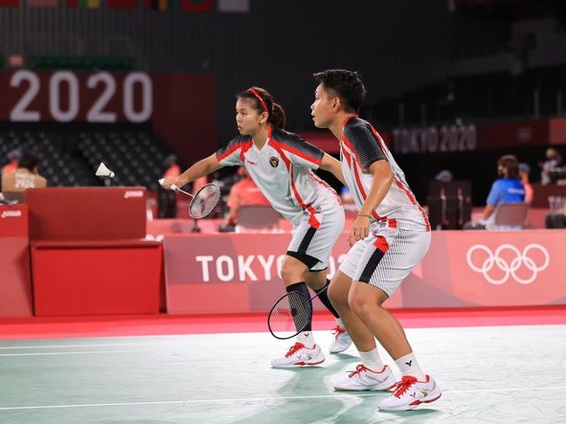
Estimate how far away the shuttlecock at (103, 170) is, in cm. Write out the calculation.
Opposite edges: (95, 174), (115, 174)
True size ~ 14.6 cm
Size in the image = 115 - 95 = 20 px
Focal length ~ 1040 px
Depth = focal length * true size / size in the image = 1040 * 14.6 / 20 = 759.2 cm
